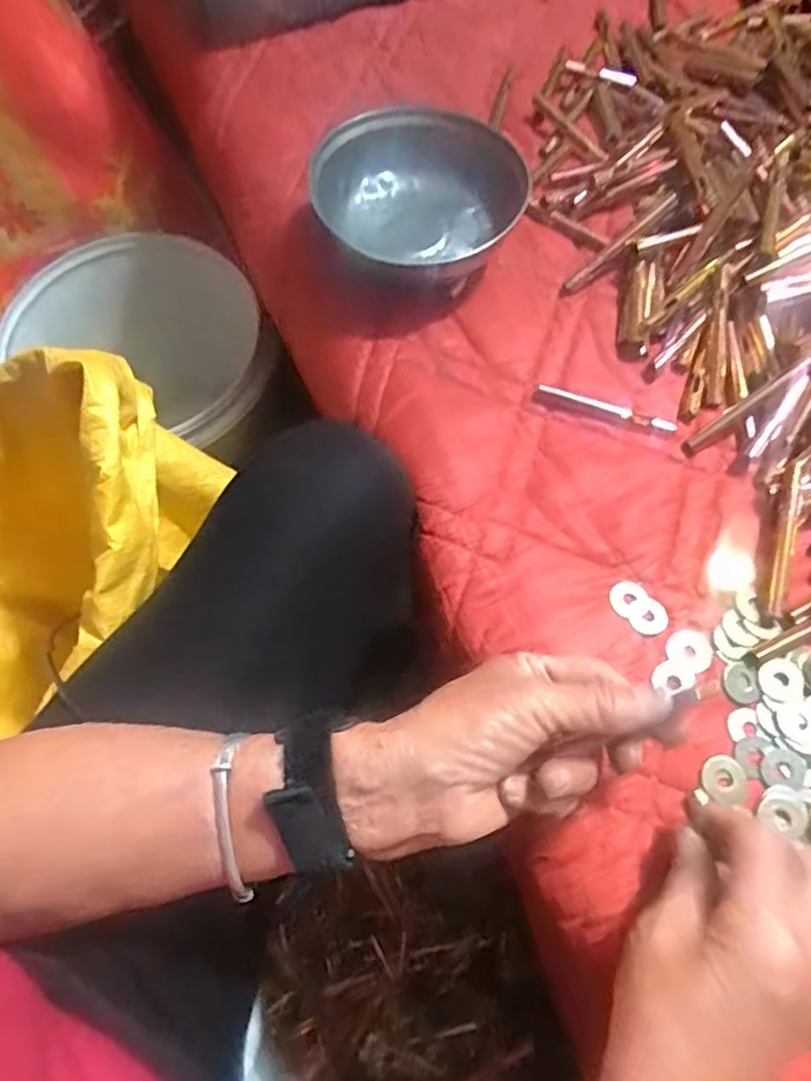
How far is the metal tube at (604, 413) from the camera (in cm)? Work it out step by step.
Edge pixels: (533, 391), (677, 430)
Actual span ≈ 9.5 cm
Apparent span = sqrt((677 - 533)^2 + (430 - 391)^2) = 149 px
Focal length ≈ 680 px
Distance from the camera = focal length * actual span / apparent span = 680 * 9.5 / 149 = 43.4 cm
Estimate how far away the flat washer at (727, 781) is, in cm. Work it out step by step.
Edge pixels: (724, 755), (724, 805)
Actual span ≈ 2.5 cm
Apparent span = 805 - 755 = 50 px
Distance from the camera = focal length * actual span / apparent span = 680 * 2.5 / 50 = 34.0 cm
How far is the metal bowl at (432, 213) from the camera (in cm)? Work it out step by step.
Edge pixels: (308, 199), (529, 199)
Actual span ≈ 15.2 cm
Apparent span = 529 - 308 = 221 px
Distance from the camera = focal length * actual span / apparent span = 680 * 15.2 / 221 = 46.8 cm
